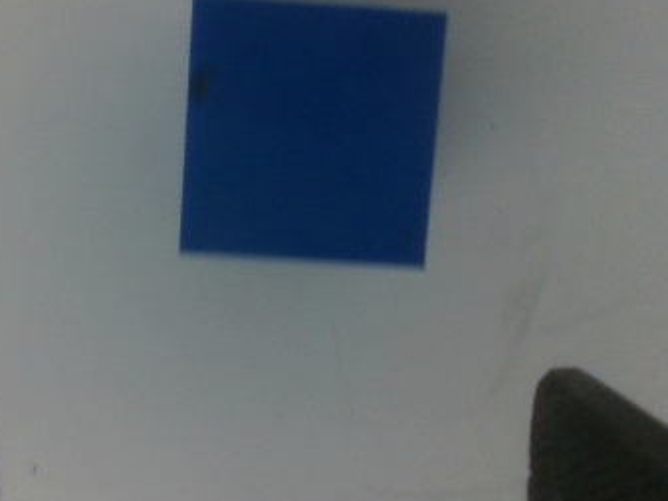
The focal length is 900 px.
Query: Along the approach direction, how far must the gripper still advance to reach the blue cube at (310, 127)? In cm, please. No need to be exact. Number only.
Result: 6
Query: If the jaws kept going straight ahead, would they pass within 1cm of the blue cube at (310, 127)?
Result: No
